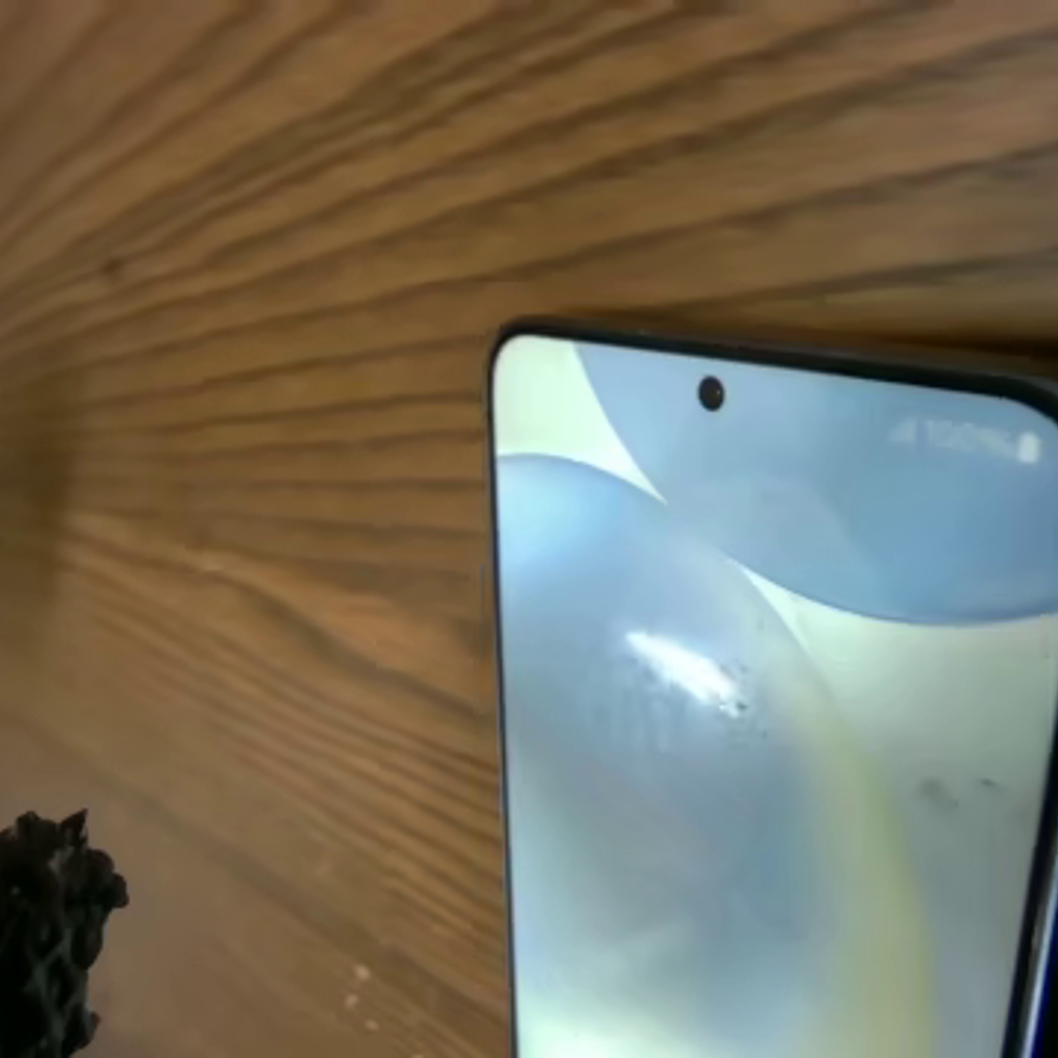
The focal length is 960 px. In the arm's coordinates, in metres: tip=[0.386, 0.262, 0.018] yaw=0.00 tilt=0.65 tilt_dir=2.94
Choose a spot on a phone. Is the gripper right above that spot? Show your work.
Phone: at (809, 530)
Where the gripper would land: (675, 783)
Error right in the picture ≈ 0.015 m
Error up in the picture ≈ 0.034 m
Picture right, in the arm's axes = (cos(yaw), sin(yaw)) = (cos(0.00), sin(0.00)) = (1.000, 0.000)
Picture up, in the arm's axes = (-sin(yaw), cos(yaw)) = (0.000, 1.000)
Move = error right * picture right + error up * picture up = 0.015 * (1.000, 0.000) + 0.034 * (0.000, 1.000) = (0.015, 0.034) m
Goal = tip + move = (0.386, 0.262) + (0.015, 0.034) = (0.401, 0.296) m
Distance to move = sqrt(0.015^2 + 0.034^2) = 0.037 m
Lined up (within 0.02 m)? 0.037 >= 0.02, so no
